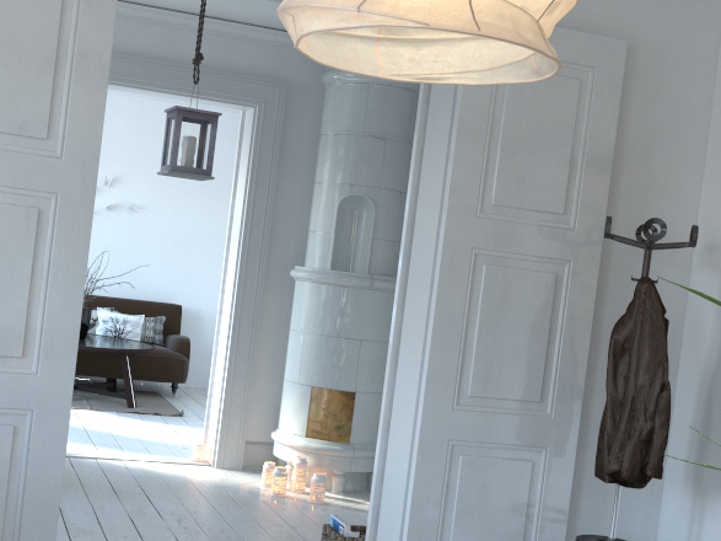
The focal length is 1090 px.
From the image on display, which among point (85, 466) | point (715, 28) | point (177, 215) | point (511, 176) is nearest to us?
point (511, 176)

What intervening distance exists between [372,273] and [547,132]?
104 inches

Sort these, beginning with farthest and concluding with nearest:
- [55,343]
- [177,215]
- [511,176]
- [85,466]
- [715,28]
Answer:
[177,215], [85,466], [715,28], [511,176], [55,343]

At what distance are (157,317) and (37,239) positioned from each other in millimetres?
6940

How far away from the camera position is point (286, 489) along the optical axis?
21.3 ft

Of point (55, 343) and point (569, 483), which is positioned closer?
point (55, 343)

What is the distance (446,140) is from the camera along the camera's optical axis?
13.5 ft

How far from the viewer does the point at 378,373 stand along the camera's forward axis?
262 inches

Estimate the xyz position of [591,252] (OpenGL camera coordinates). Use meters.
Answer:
(0.88, 0.07, -4.25)

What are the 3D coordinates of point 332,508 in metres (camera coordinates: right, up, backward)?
(-0.16, -1.35, -6.17)

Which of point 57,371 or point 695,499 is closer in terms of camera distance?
point 57,371

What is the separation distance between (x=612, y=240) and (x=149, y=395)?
6.39m

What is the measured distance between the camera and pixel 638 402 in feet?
12.8

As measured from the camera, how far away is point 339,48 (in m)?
1.38

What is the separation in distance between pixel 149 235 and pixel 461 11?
9840mm

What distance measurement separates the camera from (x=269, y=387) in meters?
7.06

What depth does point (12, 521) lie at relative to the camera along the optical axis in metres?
3.52

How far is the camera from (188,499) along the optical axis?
591cm

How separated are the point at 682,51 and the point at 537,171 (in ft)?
2.78

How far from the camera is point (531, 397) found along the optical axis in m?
4.18

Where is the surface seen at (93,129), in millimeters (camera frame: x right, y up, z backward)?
(-885, 467, -3576)

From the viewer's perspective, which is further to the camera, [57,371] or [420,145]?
[420,145]

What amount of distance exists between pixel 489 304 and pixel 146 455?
3.58m
